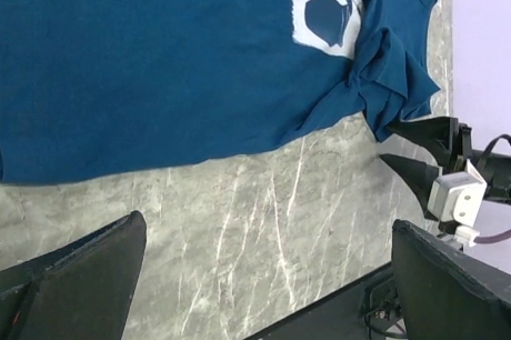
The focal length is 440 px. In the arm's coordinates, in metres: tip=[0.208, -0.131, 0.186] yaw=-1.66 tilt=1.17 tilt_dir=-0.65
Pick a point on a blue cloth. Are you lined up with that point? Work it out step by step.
Blue cloth: at (168, 36)
Going straight down, the gripper lands at: (47, 204)
Error right in the image ~ 0.079 m
Error up in the image ~ 0.120 m
Image right, in the arm's axes = (cos(yaw), sin(yaw)) = (cos(-1.66), sin(-1.66)) = (-0.089, -0.996)
Image up, in the arm's axes = (-sin(yaw), cos(yaw)) = (0.996, -0.089)
Move = error right * image right + error up * image up = 0.079 * (-0.089, -0.996) + 0.120 * (0.996, -0.089) = (0.112, -0.089) m
Target = tip + move = (0.208, -0.131) + (0.112, -0.089) = (0.320, -0.220) m
Length of the move = sqrt(0.112**2 + (-0.089)**2) = 0.143 m
Lined up (within 0.02 m)? 0.143 >= 0.02, so no
